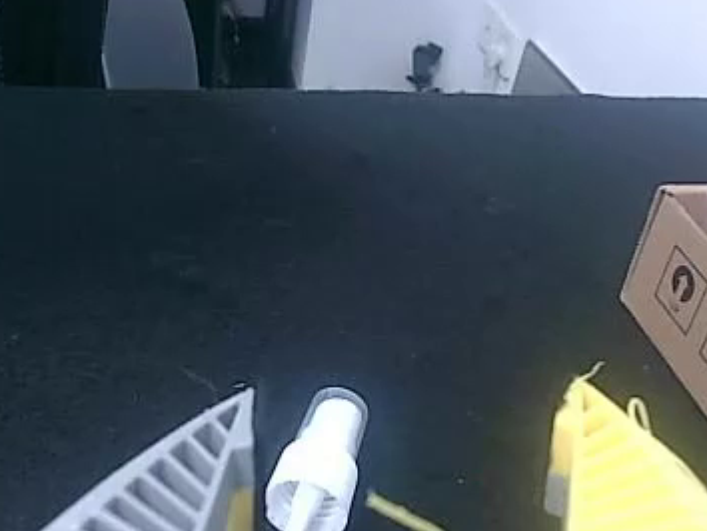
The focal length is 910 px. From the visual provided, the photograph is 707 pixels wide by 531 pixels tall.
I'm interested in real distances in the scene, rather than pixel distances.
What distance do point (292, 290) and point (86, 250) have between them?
79 mm

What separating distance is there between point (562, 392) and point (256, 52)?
6.375ft

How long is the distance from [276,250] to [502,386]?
106 mm

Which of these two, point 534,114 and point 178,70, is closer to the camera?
point 534,114

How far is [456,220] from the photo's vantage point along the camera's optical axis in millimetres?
396

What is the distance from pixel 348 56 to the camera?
2.064 m

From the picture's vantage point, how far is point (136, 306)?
324 mm

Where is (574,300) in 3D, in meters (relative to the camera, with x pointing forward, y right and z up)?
(0.359, 0.088, -0.014)

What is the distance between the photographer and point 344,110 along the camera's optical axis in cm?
46.6

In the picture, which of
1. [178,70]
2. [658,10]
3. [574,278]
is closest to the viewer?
[574,278]

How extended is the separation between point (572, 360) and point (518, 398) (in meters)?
0.033

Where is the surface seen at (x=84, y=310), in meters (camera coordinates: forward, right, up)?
(0.318, -0.094, -0.016)

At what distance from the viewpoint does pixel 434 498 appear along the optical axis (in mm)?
270

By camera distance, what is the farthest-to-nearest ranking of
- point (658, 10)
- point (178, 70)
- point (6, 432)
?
point (658, 10), point (178, 70), point (6, 432)

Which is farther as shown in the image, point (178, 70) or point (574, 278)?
point (178, 70)

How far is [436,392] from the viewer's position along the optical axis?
30.7cm

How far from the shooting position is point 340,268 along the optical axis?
0.358 meters

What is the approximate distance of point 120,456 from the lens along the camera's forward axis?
269mm

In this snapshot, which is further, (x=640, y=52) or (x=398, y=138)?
(x=640, y=52)

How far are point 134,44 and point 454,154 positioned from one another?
0.387 meters

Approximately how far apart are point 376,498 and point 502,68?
1519mm

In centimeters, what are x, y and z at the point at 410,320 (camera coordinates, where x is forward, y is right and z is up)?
(33.7, 2.1, -2.0)

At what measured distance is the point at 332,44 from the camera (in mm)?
2051
